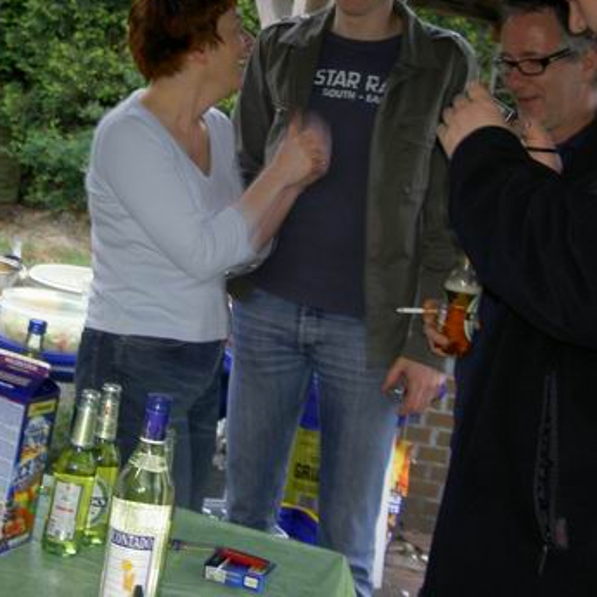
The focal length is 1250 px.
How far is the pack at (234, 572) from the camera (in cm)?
178.9
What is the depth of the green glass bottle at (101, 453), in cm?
184.1
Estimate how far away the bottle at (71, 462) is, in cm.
178.6
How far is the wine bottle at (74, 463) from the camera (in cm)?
178.6
